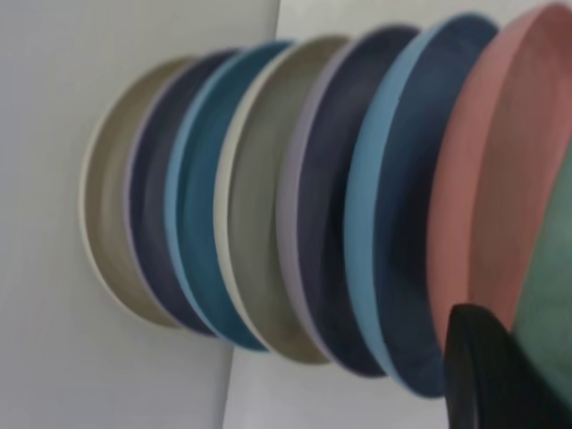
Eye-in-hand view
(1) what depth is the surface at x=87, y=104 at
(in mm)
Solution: 471 millimeters
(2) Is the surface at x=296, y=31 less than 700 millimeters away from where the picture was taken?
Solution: Yes
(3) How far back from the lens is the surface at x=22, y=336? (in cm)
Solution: 46.5 centimeters
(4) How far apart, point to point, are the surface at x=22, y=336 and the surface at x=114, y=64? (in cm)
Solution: 24.5 centimeters
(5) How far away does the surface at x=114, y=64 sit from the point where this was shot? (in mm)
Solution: 483 millimeters
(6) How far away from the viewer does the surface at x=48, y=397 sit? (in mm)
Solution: 486 millimeters
